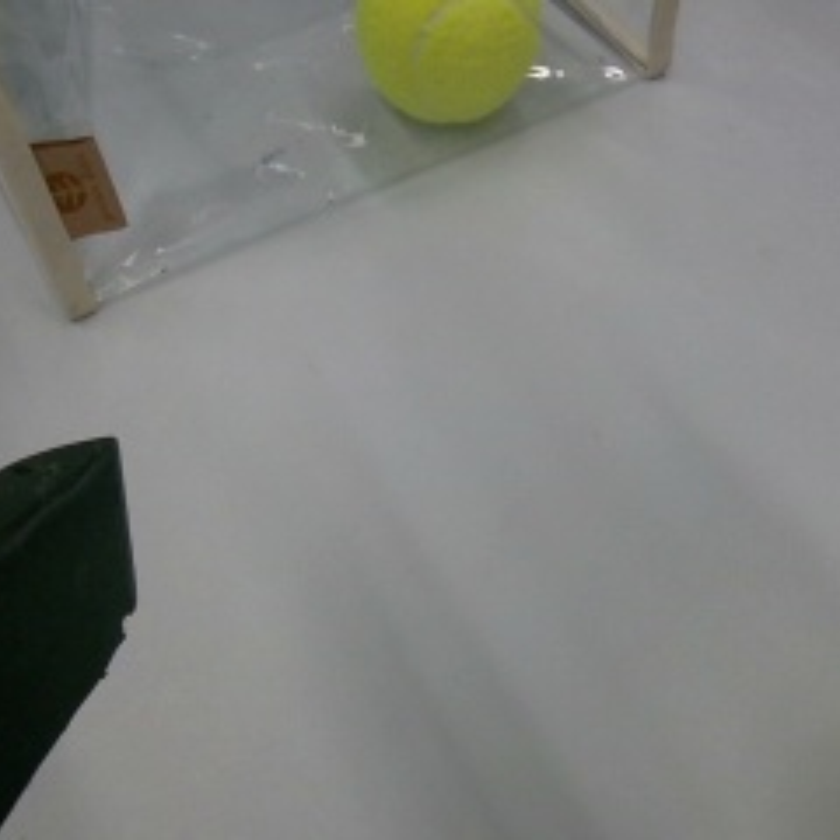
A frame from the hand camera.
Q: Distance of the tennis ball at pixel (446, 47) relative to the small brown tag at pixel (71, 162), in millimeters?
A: About 123 mm.
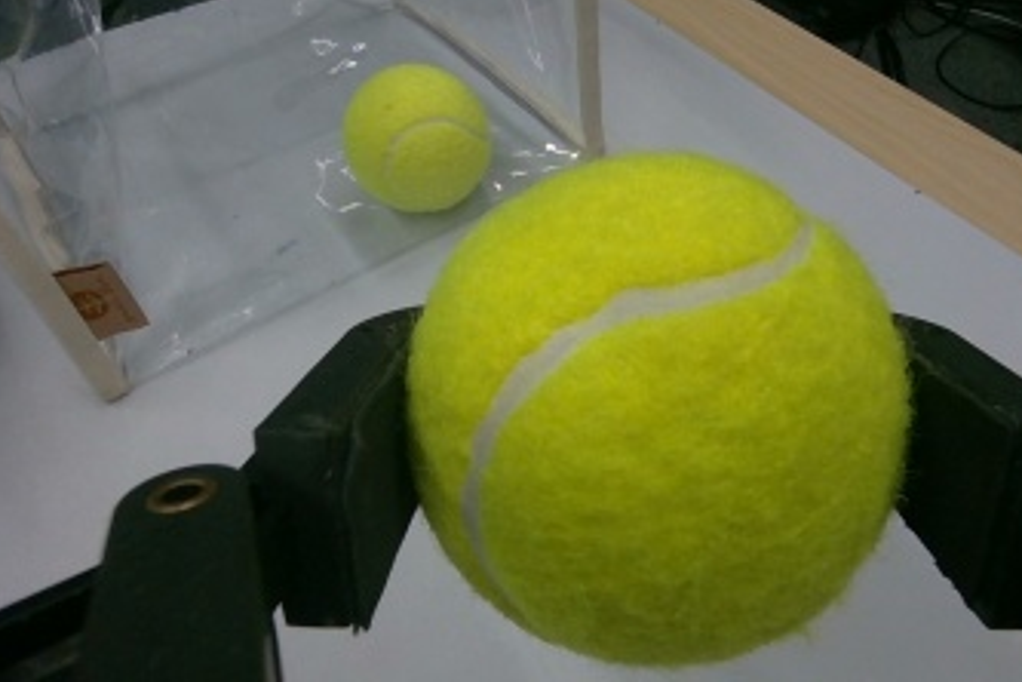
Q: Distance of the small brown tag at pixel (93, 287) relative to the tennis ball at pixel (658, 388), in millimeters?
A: About 254 mm.
